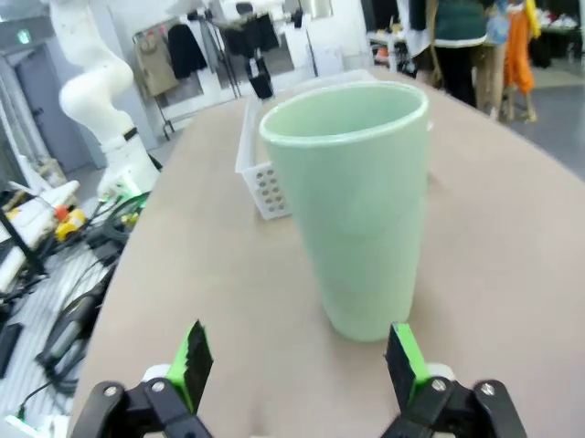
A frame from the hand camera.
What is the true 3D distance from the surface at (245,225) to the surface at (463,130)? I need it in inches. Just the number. 14
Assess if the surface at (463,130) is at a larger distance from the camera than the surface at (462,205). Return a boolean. True
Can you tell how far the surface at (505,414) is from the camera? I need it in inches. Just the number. 3
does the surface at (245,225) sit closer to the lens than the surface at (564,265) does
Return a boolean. False
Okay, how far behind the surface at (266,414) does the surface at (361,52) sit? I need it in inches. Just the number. 138
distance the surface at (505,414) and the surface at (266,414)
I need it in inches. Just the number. 7
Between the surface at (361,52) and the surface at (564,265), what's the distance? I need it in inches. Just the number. 165
